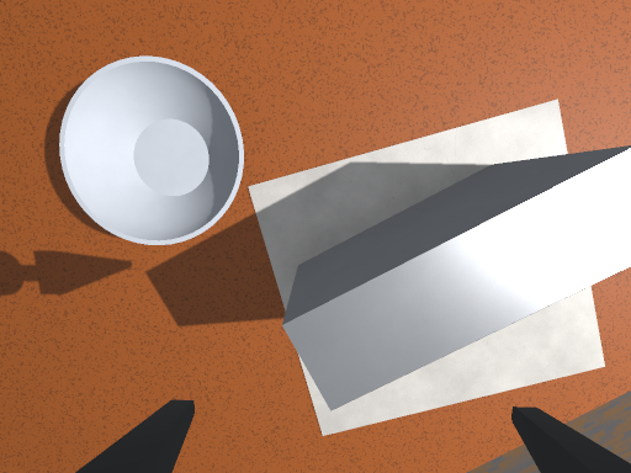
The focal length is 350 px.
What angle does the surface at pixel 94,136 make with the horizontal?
46 deg

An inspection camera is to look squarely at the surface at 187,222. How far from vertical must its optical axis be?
48 deg

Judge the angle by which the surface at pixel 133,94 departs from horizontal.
45 deg

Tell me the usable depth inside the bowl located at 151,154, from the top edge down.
0.039 meters

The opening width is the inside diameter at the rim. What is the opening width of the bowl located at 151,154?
0.143 meters

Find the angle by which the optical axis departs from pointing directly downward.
8 deg

